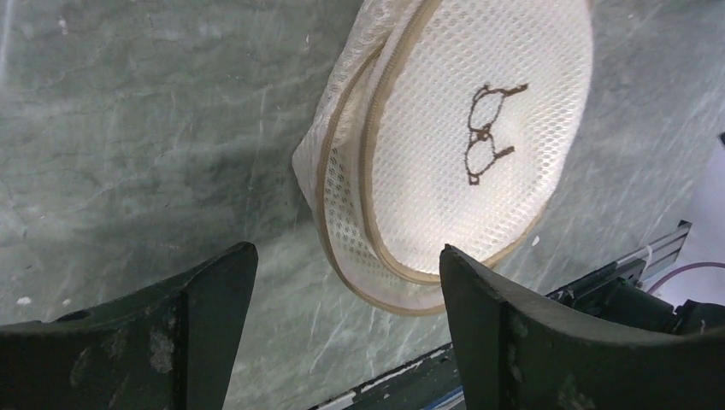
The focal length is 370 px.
Measured from the fingertips, the laundry bag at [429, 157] is 5.9 cm away.
